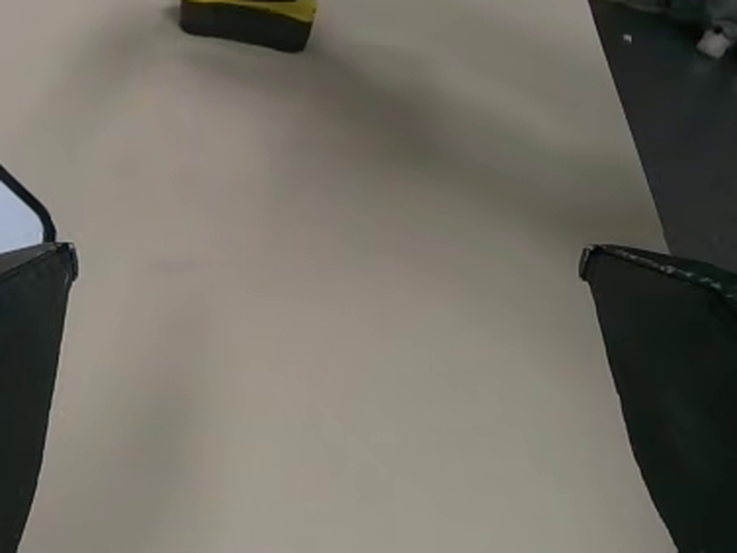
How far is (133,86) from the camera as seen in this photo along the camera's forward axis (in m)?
0.348

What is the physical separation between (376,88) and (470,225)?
0.100 meters

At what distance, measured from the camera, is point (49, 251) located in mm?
92

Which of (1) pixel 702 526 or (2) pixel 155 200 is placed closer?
(1) pixel 702 526

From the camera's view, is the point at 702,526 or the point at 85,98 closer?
the point at 702,526

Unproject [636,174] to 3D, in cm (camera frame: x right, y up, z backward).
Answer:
(13.2, 5.1, -40.0)

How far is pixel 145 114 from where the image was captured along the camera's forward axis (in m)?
0.335

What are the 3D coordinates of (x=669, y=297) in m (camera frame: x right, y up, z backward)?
(0.032, -0.002, -0.088)

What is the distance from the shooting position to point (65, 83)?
33.6cm

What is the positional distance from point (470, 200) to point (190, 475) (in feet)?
0.607

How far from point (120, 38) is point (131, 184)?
0.368 ft

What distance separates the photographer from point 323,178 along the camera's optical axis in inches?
13.23

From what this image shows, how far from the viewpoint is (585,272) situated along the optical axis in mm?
110

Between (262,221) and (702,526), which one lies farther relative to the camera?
(262,221)

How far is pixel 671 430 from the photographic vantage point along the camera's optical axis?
8.8 centimetres

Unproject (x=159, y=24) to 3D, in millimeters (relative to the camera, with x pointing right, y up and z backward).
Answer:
(-110, 133, -387)

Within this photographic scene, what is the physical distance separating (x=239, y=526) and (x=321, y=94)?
228 mm

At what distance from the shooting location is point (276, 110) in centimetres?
36.1

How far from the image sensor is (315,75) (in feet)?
1.276

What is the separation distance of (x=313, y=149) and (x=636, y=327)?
266 mm
